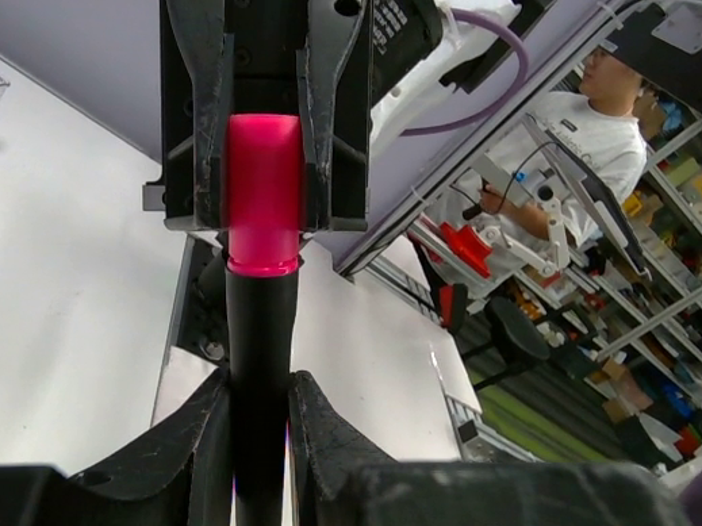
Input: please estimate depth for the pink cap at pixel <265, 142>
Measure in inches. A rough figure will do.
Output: 4 in
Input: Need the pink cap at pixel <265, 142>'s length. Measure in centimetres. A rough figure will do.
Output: 3 cm
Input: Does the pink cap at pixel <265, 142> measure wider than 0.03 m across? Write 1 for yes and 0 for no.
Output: 0
